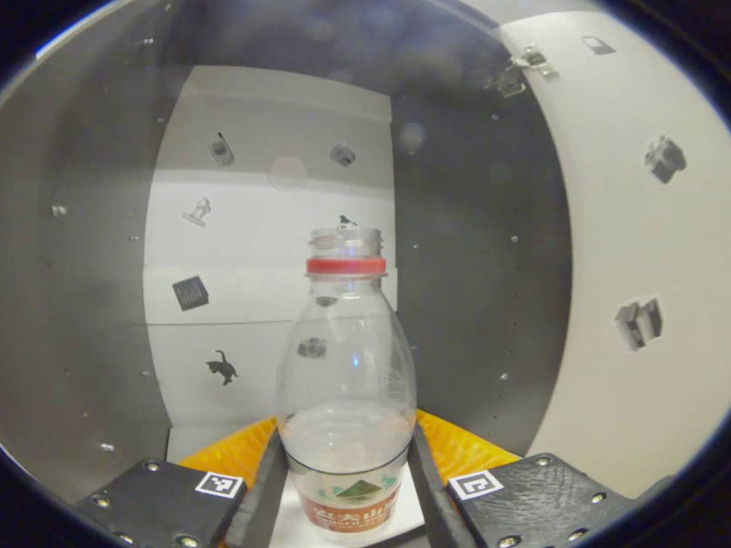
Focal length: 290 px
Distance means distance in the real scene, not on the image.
The distance from pixel (x=228, y=151) to pixel (x=460, y=274) is 14.1in.
From the camera, pixel (x=424, y=181) is more distant than pixel (x=539, y=206) by 6.1in.
The direct distance between pixel (x=424, y=181) and pixel (x=267, y=453) works out to 15.7in.
